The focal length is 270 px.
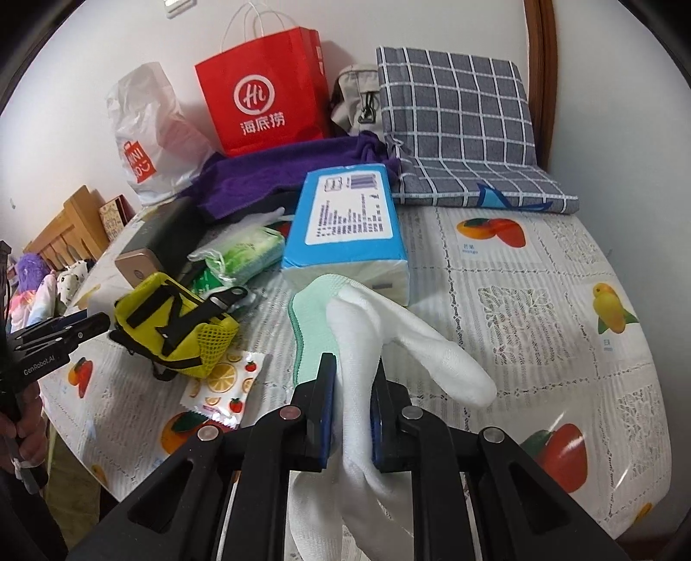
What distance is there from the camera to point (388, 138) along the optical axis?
13.82 inches

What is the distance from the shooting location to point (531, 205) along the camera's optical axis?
0.274 meters

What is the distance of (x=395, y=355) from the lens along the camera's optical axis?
0.608 feet

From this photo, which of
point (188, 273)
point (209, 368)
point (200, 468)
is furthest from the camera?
point (188, 273)

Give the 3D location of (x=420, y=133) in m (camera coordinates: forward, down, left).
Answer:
(0.348, -0.247, -0.107)

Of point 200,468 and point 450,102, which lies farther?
point 450,102

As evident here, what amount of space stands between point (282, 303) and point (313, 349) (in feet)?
0.361

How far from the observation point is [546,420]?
13.1cm

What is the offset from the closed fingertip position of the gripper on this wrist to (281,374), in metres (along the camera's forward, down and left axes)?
(0.056, 0.024, 0.052)

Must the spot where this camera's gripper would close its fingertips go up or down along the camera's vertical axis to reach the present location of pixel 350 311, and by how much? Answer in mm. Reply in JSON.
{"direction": "up", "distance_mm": 28}

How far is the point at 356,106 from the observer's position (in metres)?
0.404

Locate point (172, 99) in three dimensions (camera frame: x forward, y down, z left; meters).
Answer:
(0.342, -0.399, 0.367)

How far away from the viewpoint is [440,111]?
0.327 meters

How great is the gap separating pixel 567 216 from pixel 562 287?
6.29 inches

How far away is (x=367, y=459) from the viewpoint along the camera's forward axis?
76 millimetres

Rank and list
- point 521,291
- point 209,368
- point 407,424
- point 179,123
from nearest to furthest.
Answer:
point 407,424
point 209,368
point 521,291
point 179,123

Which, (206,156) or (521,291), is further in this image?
(206,156)

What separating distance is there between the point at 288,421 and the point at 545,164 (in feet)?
2.357

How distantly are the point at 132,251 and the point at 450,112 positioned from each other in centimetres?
48.6

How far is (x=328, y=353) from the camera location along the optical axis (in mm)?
115

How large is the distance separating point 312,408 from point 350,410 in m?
0.015

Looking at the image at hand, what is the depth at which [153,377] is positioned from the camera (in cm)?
19.1

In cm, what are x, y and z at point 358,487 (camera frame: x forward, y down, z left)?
(7.3, 6.6, -0.3)

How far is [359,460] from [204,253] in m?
0.252

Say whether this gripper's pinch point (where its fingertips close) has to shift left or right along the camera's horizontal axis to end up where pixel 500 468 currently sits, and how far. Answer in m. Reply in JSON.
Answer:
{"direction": "right", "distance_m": 0.038}

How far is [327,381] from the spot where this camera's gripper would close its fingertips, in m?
0.036
